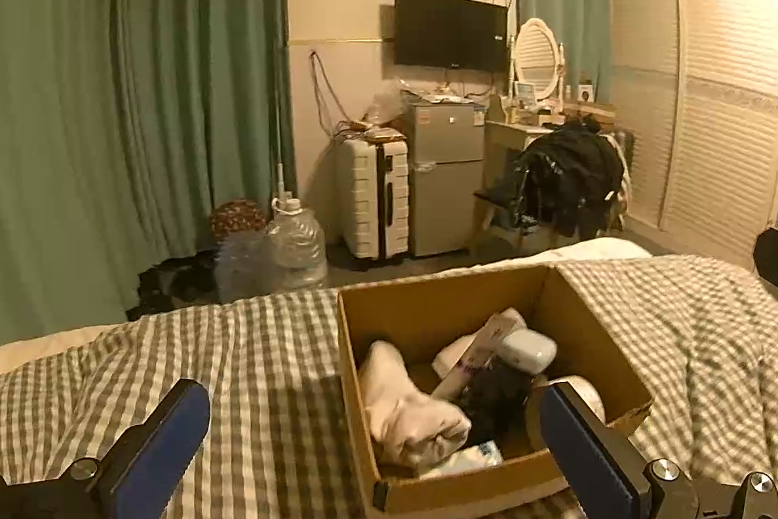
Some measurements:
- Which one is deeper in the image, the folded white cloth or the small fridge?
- The small fridge lies farther out.
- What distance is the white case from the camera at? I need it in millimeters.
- Close to 321 mm.
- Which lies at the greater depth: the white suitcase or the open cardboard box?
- Probably the white suitcase.
